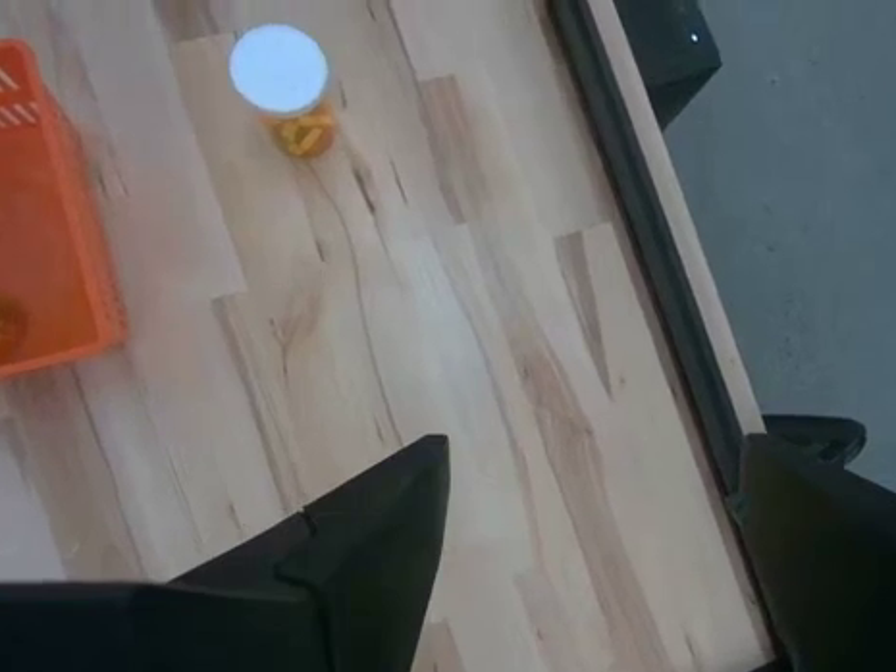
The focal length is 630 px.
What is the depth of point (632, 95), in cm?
39.6
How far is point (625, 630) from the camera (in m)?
0.377
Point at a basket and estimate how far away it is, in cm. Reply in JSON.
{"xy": [10, 232], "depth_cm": 33.2}
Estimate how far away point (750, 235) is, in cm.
132.1
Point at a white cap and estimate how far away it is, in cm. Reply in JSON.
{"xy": [280, 66], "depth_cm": 30.2}
